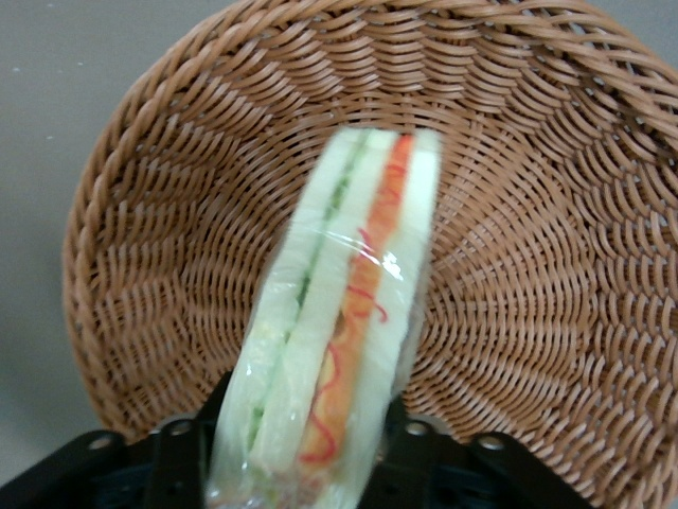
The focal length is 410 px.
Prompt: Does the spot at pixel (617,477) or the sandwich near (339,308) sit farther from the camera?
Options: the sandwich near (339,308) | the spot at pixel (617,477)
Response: the spot at pixel (617,477)

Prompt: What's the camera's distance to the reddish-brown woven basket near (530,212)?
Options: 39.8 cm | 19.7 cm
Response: 19.7 cm

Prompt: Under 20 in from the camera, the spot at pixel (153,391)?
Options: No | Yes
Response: Yes

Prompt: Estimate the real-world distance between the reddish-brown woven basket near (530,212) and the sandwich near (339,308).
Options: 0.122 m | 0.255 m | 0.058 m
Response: 0.122 m

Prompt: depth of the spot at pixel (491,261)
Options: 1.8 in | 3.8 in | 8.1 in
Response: 8.1 in

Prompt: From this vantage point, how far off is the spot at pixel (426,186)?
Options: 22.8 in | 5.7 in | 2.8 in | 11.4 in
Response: 5.7 in

